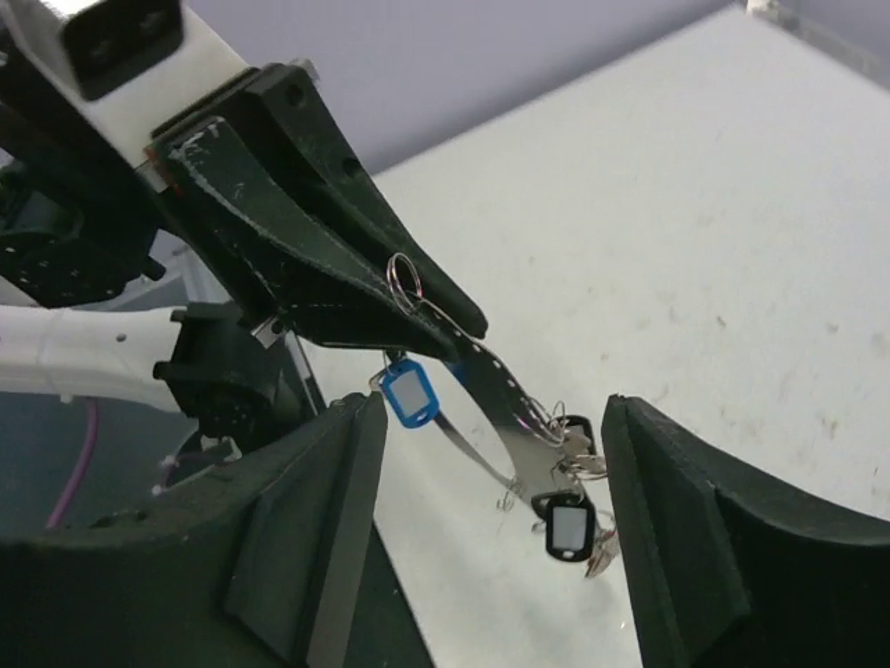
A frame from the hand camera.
How far in front of the tool tip does the blue tag @ (x=403, y=383) sit along the gripper's axis, ignoring sideways offset?
[A] 1.6 in
[B] 3.3 in
B
In the left-right direction, how far is the blue tag @ (x=403, y=383) from the fingers?
[A] right: 1.8 in
[B] left: 1.8 in
B
